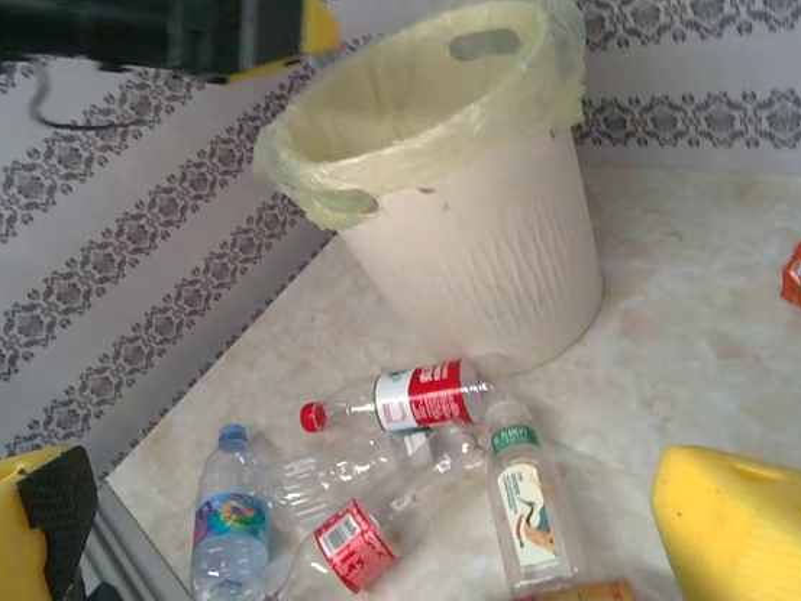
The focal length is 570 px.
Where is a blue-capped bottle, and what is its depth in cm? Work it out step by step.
Position in the image: (232, 527)
Edges: (196, 512), (267, 512)
Size in the image = 267 - 196 = 71 px
True size ≈ 6.7 cm
Distance from the camera = focal length · true size / size in the image = 570 · 6.7 / 71 = 53.8 cm
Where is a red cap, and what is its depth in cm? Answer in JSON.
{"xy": [313, 416], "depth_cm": 61.5}
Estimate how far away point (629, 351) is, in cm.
54.6
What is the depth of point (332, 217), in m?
0.494
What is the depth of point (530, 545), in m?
0.399
